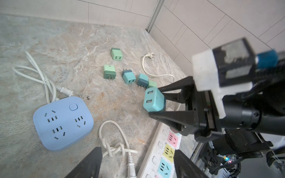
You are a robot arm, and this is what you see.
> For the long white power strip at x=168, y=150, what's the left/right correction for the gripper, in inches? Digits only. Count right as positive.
3.5
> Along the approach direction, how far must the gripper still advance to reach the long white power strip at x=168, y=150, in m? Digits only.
0.123
